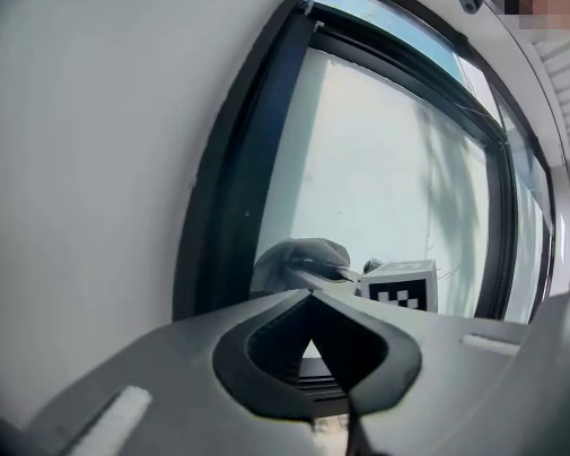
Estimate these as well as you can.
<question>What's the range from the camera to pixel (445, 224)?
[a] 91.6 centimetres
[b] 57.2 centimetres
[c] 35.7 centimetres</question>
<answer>[c]</answer>
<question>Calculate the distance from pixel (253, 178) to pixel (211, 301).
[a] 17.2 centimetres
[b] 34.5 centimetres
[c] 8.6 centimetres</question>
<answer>[a]</answer>
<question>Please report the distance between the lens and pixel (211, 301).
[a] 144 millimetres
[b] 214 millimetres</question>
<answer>[b]</answer>
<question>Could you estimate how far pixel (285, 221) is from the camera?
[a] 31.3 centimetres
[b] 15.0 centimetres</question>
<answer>[a]</answer>
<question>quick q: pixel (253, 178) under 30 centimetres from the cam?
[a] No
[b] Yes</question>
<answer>[b]</answer>
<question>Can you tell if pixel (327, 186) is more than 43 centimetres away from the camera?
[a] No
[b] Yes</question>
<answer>[a]</answer>
